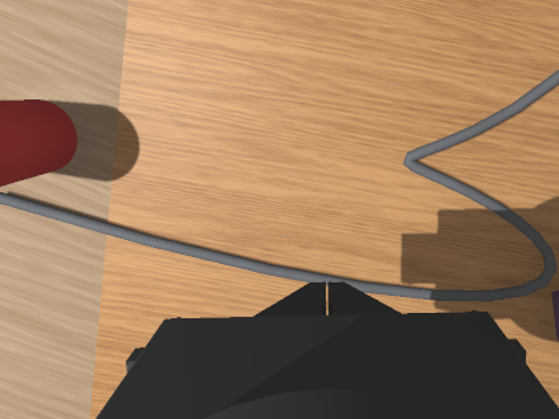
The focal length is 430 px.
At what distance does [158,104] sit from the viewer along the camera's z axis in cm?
21.2

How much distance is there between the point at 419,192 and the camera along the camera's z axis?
0.209m

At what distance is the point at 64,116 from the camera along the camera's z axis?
21.5cm

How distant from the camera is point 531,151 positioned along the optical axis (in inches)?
7.77

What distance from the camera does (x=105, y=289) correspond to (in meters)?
0.242

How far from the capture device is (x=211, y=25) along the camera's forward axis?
0.199 m

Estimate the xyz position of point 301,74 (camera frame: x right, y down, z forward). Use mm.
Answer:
(11, -65, 201)

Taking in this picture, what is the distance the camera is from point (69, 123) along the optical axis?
0.710 feet

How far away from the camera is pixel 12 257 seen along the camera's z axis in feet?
0.800

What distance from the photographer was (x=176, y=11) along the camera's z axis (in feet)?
0.654
